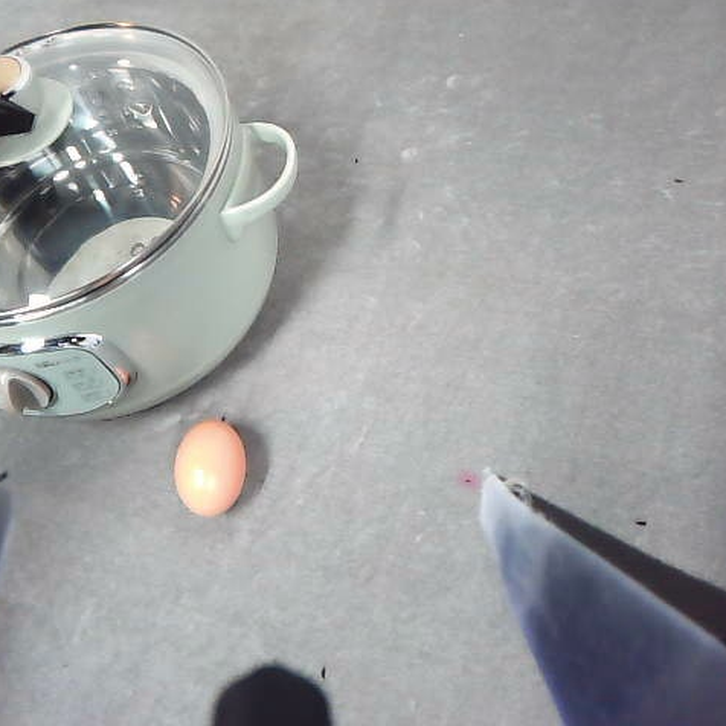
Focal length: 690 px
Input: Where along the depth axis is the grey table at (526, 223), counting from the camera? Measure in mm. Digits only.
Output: 474
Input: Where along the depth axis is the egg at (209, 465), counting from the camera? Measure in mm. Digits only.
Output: 398
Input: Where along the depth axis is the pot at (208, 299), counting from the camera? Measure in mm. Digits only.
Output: 402
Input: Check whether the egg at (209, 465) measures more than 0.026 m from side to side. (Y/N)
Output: Y.
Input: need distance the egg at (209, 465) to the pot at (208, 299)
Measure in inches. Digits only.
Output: 3.8
